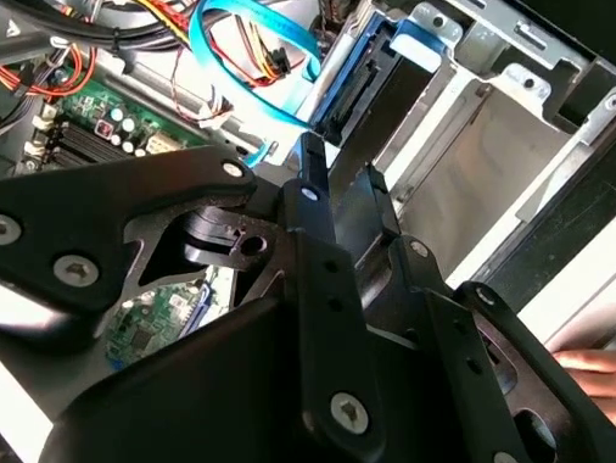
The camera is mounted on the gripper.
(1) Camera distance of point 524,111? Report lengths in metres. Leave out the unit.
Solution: 0.22
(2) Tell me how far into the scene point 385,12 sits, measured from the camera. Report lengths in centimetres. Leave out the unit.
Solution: 15
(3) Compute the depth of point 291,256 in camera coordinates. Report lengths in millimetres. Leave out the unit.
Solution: 94
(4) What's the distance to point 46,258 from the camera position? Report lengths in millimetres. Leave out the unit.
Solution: 69
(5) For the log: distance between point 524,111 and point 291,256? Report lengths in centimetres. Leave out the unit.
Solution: 17
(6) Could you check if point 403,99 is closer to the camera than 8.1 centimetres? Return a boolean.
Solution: False
